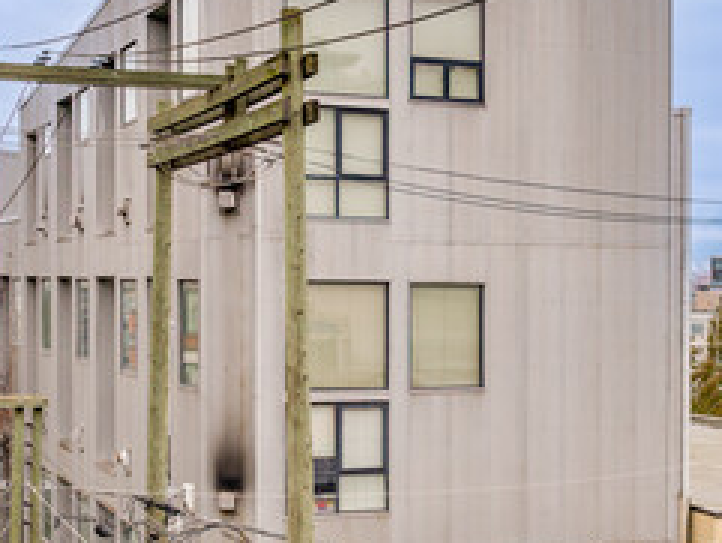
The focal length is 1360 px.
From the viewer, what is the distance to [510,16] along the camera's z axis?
23241mm

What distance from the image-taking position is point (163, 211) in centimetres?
1658

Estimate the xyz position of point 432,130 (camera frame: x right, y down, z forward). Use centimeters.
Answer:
(118, -231, 2269)

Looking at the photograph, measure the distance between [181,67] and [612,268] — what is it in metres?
8.17

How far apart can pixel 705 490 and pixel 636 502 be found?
311 inches

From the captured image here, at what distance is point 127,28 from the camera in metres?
26.9

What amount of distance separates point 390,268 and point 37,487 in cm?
818

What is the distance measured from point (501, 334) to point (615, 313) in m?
2.32

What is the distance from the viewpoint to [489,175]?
23.0 m

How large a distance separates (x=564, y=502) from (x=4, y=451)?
57.0ft

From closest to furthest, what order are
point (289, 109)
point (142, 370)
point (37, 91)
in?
point (289, 109)
point (142, 370)
point (37, 91)

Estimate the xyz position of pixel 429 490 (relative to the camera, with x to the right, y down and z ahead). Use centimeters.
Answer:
(113, 360, 2226)

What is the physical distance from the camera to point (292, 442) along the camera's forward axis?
41.6 ft

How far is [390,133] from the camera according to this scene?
22438 mm

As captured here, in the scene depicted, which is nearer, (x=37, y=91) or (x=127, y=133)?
(x=127, y=133)

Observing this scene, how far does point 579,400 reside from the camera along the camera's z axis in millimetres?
23530

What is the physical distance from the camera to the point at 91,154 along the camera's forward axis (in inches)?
1181

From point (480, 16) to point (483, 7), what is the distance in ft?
0.54

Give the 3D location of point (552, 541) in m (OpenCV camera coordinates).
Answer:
(3.28, 4.62, 23.19)

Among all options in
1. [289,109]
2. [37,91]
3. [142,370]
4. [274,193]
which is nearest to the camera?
[289,109]

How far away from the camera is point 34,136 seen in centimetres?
3809

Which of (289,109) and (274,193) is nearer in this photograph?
(289,109)

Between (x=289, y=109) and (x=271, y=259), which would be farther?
(x=271, y=259)
